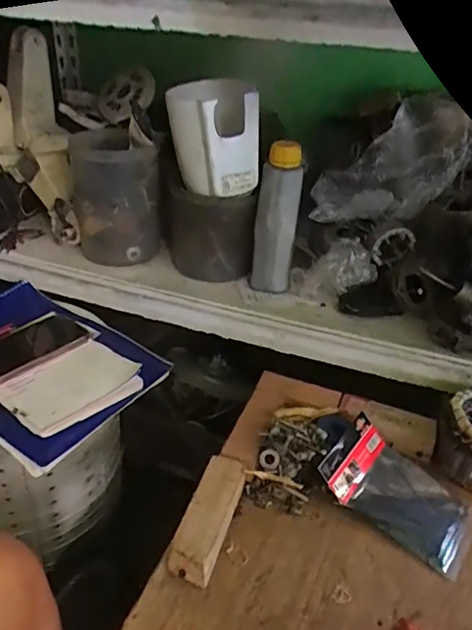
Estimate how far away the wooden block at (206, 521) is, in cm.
50.2
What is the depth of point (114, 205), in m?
0.716
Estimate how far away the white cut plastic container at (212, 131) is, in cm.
67.3
